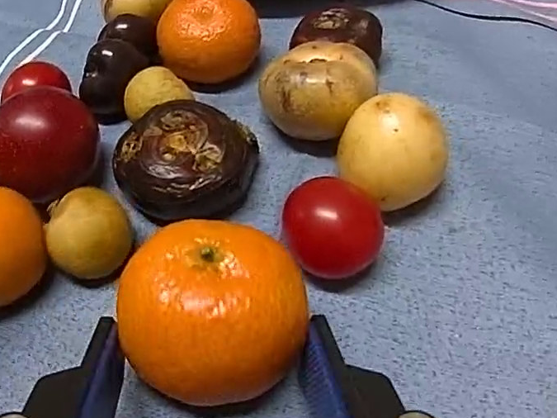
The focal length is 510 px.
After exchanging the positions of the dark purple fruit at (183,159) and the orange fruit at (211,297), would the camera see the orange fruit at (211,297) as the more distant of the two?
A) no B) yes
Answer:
B
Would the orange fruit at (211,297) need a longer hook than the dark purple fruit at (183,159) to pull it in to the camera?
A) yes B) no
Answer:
B
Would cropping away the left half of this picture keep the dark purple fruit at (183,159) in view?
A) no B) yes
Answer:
A
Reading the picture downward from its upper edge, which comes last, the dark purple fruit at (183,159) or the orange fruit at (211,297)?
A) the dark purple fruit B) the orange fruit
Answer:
B
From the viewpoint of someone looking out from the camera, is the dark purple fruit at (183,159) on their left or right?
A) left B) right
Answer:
A
